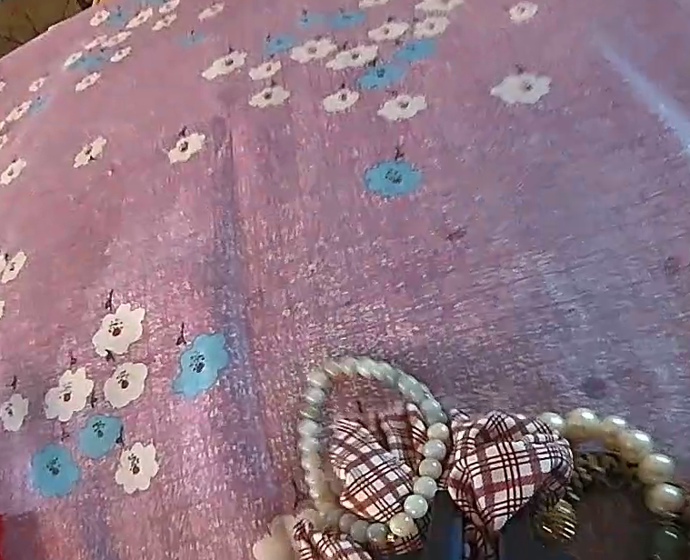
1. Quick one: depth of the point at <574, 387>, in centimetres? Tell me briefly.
In camera coordinates, the point at <574, 387> has a depth of 15.5 centimetres.
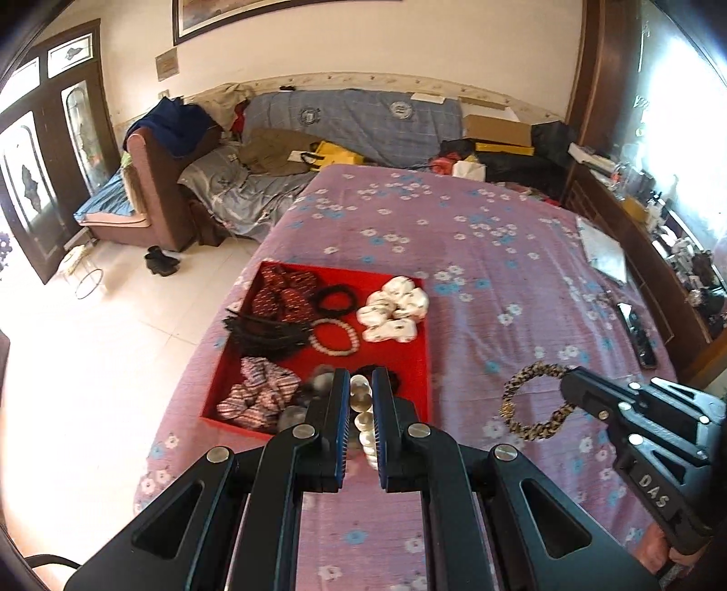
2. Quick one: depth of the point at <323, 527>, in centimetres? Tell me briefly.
In camera coordinates, the point at <323, 527> has a depth of 20.2 centimetres.
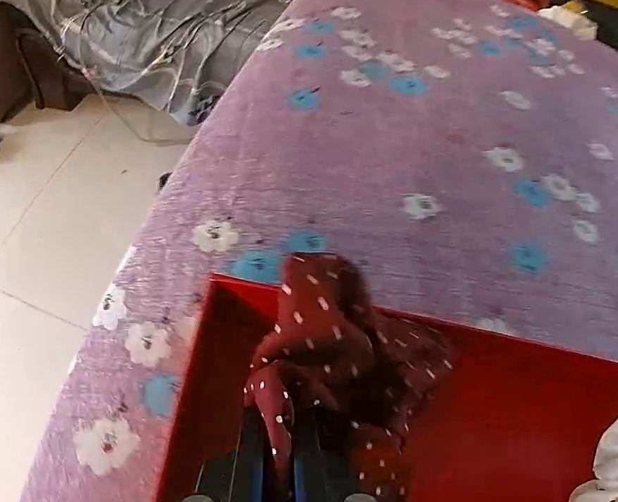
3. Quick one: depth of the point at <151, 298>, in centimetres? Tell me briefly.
In camera coordinates, the point at <151, 298> has a depth of 17.2 centimetres.
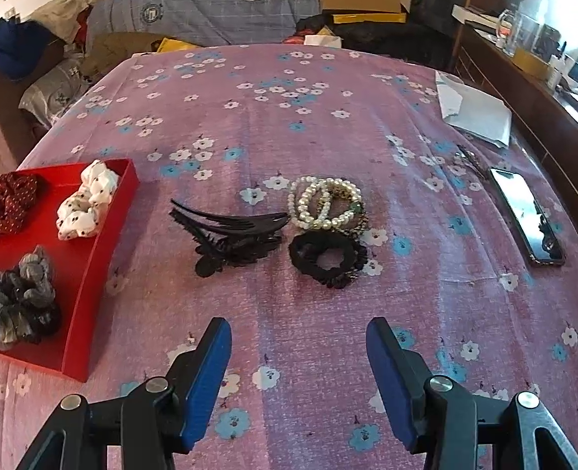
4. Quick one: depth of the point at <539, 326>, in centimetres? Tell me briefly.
In camera coordinates, the point at <539, 326> has a depth of 22.7 centimetres.
